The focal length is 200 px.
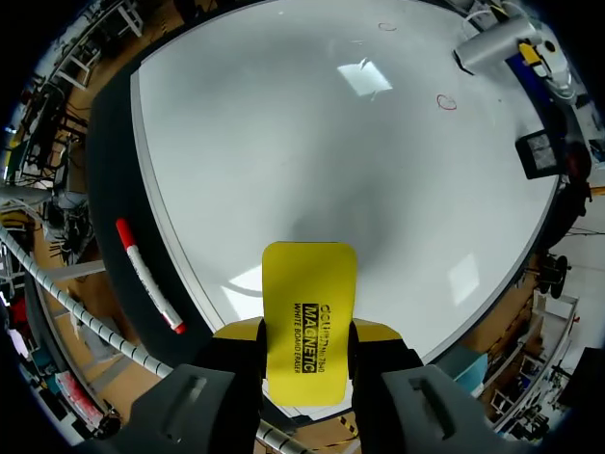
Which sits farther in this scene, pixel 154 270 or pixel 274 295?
pixel 154 270

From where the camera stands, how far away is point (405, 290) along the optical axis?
17.2cm

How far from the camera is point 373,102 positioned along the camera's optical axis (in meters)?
0.173

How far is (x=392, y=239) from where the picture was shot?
0.172 metres

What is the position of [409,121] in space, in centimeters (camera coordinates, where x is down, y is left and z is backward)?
(-11.3, -11.3, -17.3)

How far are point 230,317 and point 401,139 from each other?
0.783 ft

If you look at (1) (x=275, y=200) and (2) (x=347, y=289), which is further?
(1) (x=275, y=200)

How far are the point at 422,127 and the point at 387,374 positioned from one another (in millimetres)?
225

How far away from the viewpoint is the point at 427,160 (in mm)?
173

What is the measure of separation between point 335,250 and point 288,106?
0.149m

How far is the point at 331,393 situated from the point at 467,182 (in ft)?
0.809

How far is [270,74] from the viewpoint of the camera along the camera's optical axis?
0.560 ft

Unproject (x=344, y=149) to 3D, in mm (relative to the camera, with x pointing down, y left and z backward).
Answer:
(-70, -37, -171)

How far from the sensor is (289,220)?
0.169 m

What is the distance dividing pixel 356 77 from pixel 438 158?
0.411 feet

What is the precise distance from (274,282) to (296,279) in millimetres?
11

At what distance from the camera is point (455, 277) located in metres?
0.173

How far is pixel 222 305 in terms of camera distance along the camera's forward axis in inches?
6.58

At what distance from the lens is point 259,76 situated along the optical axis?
0.171 meters

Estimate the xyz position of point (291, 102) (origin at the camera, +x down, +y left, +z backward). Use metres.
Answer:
(-0.121, 0.011, -0.171)
